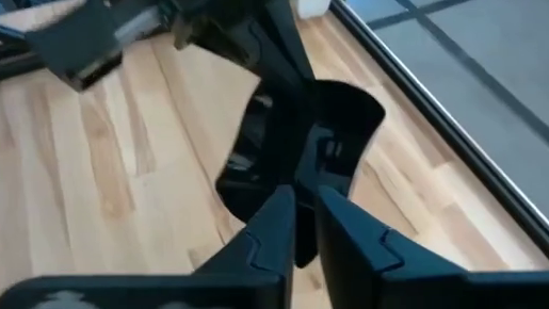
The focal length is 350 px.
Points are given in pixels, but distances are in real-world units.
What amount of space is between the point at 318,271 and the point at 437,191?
204 mm

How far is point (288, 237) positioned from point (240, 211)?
0.136 m

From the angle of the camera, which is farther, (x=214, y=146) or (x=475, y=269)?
(x=214, y=146)

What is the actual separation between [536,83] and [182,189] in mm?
1962

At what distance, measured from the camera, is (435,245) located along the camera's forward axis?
44.2 centimetres

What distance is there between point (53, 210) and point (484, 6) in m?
2.426

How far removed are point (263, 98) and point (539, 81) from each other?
2.075m

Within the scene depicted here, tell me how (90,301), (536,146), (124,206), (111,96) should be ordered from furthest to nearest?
(536,146) → (111,96) → (124,206) → (90,301)

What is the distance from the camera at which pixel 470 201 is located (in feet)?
1.548

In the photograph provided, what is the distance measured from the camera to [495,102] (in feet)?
5.452

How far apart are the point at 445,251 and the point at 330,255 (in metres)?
0.412

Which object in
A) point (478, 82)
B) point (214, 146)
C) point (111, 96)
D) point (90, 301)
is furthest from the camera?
point (478, 82)

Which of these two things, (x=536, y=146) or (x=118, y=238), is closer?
(x=118, y=238)

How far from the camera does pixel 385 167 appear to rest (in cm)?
50.0

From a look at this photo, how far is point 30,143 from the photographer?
0.524 meters

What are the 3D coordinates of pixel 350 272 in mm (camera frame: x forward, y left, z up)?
(76, -16, -26)

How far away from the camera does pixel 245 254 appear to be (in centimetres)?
6.6

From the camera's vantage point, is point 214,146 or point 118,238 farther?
point 214,146

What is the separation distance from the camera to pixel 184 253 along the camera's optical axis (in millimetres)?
438

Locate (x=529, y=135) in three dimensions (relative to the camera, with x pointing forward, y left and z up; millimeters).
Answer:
(1562, -1169, 86)

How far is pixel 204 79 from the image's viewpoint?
590 millimetres

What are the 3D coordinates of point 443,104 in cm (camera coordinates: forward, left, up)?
(164.7, -81.5, 23.9)

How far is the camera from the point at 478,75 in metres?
1.754
